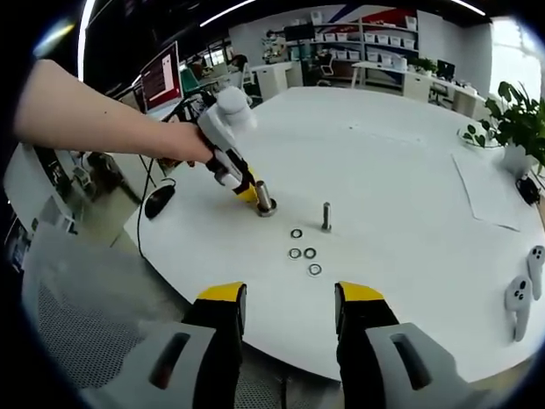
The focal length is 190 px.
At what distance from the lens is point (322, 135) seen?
0.497 m

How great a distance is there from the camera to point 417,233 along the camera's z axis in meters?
0.235

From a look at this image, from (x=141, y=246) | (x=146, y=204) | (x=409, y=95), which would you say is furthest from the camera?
(x=409, y=95)

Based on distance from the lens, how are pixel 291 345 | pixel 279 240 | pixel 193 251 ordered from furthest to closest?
pixel 193 251 > pixel 279 240 > pixel 291 345

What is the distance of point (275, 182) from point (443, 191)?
38.0 cm

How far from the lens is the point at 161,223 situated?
0.390 m

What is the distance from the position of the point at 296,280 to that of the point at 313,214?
4.75 inches

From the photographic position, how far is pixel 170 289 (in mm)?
282

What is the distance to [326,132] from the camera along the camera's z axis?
507 mm

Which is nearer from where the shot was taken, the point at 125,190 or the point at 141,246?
the point at 141,246

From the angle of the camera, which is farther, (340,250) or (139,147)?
(340,250)

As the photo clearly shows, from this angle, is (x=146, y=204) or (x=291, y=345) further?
(x=146, y=204)

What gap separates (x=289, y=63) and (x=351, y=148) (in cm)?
415.5

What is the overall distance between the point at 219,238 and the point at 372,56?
5.723m

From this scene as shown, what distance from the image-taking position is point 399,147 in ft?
1.302

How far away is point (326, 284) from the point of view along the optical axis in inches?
8.96

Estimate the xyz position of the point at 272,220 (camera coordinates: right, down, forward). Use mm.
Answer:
(0, 28, 325)

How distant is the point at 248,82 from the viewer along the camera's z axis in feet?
11.577

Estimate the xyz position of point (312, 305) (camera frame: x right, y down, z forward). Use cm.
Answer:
(5.1, 13.2, 21.2)

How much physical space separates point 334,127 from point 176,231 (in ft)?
1.724

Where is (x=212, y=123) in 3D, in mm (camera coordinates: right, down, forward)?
(-80, -107, 221)

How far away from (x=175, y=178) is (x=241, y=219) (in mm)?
319

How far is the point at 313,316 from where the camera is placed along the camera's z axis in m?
0.202
